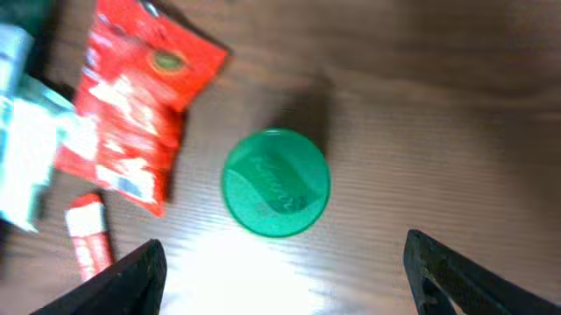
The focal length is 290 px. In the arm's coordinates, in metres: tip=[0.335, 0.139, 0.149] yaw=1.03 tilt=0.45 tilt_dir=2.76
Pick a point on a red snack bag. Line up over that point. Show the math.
Red snack bag: pixel (152, 64)
Where the gripper would land: (287, 219)
Offset right in the picture ≈ -0.106 m
Offset up in the picture ≈ 0.108 m
Picture right, in the arm's axes = (cos(yaw), sin(yaw)) = (cos(1.03), sin(1.03)) = (0.515, 0.857)
Picture up, in the arm's axes = (-sin(yaw), cos(yaw)) = (-0.857, 0.515)
Move = offset right × picture right + offset up × picture up = -0.106 × (0.515, 0.857) + 0.108 × (-0.857, 0.515) = (-0.147, -0.035) m
Goal = tip + move = (0.335, 0.139) + (-0.147, -0.035) = (0.188, 0.104) m
Length of the move = √((-0.147)² + (-0.035)²) = 0.151 m
Lined up before moving (within 0.02 m)? 0.151 ≥ 0.02, so no
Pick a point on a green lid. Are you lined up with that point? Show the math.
Green lid: pixel (275, 175)
Where the gripper would land: (287, 219)
Offset right in the picture ≈ -0.007 m
Offset up in the picture ≈ 0.025 m
Picture right, in the arm's axes = (cos(yaw), sin(yaw)) = (cos(1.03), sin(1.03)) = (0.515, 0.857)
Picture up, in the arm's axes = (-sin(yaw), cos(yaw)) = (-0.857, 0.515)
Move = offset right × picture right + offset up × picture up = -0.007 × (0.515, 0.857) + 0.025 × (-0.857, 0.515) = (-0.025, 0.007) m
Goal = tip + move = (0.335, 0.139) + (-0.025, 0.007) = (0.310, 0.146) m
Length of the move = √((-0.025)² + 0.007²) = 0.026 m
Lined up (within 0.02 m)? 0.026 ≥ 0.02, so no
